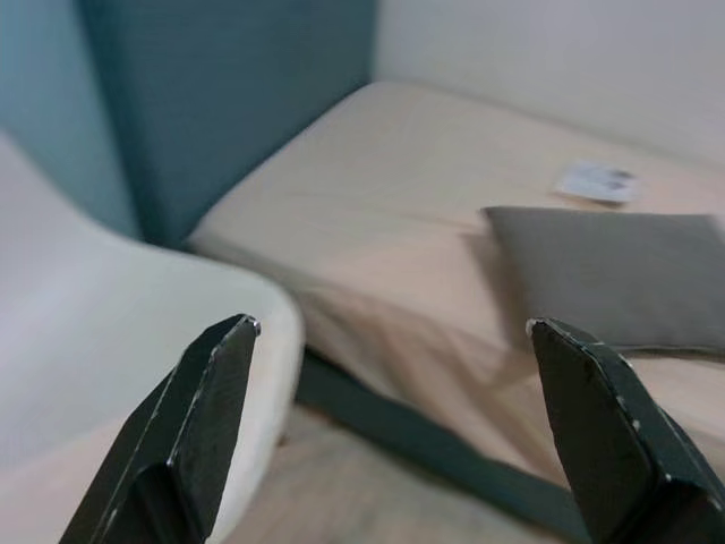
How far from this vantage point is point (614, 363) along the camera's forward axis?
8.4 centimetres

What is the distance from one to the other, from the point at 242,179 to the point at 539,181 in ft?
2.012

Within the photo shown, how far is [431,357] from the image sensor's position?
0.701 m

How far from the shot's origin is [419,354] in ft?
2.325

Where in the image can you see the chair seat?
(102, 373)

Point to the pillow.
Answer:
(624, 272)

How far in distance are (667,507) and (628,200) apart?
102.6 cm

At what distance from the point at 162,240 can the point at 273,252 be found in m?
0.237

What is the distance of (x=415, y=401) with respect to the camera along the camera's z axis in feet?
2.462

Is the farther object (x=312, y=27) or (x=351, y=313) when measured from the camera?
(x=312, y=27)

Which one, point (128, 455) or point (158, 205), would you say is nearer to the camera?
point (128, 455)

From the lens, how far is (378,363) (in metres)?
0.757

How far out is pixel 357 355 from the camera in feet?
2.531

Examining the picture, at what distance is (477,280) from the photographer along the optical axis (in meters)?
0.754

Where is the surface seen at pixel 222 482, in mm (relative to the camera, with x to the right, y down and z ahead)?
(-28, 41, 88)

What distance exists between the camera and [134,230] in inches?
34.00

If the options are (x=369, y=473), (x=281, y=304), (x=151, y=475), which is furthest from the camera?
(x=369, y=473)

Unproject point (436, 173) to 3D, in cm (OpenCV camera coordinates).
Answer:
(14.6, -19.7, 95.3)
